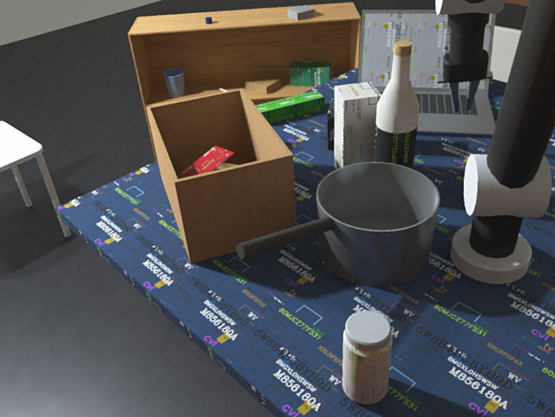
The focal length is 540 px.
**Measure pixel <533, 317> to the card @ <208, 161>, straight line.**
approx. 58.9 cm

**The bottle @ <397, 113> is how far from the camera?**
approx. 96.3 cm

**What's the distance from my viewpoint to the jar @ <366, 356>?**
approx. 65.0 cm

**Please report how much more distance separates the camera from the card @ <208, 161> than from pixel <533, 317>.**
approx. 17.0 cm

**What distance is the box @ <292, 106> from the camera at?**
approx. 137.1 cm

